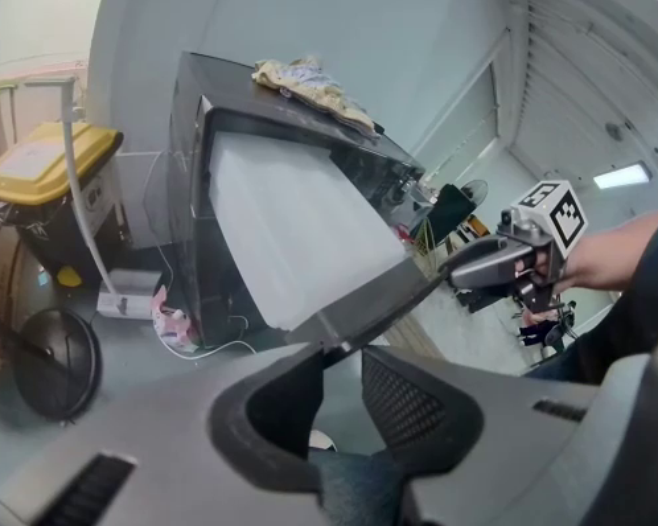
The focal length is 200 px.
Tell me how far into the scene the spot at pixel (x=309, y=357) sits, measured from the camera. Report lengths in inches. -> I'd say 3.6 inches.
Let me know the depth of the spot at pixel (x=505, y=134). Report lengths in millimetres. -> That's 3064 millimetres.
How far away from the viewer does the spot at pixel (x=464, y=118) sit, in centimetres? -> Close to 205.7 centimetres.
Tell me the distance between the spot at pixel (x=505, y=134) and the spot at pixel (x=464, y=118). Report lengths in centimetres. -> Roughly 254.6 centimetres.
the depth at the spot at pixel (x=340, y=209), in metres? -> I'd say 0.192 metres.
